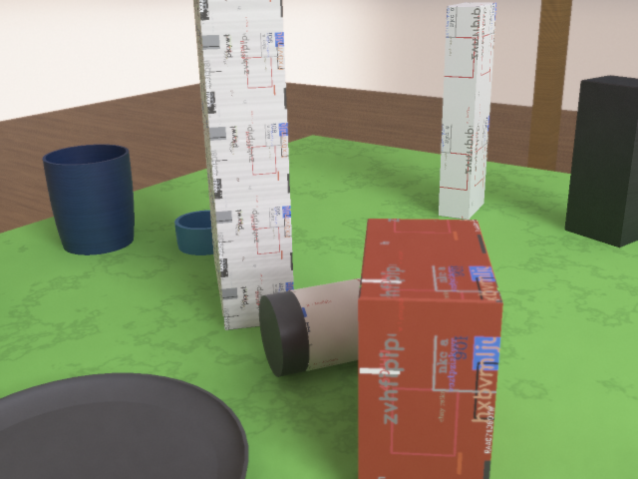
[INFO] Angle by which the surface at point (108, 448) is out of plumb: 90 degrees
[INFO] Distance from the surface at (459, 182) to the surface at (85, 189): 0.313 metres
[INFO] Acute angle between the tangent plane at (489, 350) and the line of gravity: 0 degrees
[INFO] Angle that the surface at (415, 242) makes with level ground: 0 degrees
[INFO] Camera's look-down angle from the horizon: 21 degrees
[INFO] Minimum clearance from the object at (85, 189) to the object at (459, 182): 0.265 metres
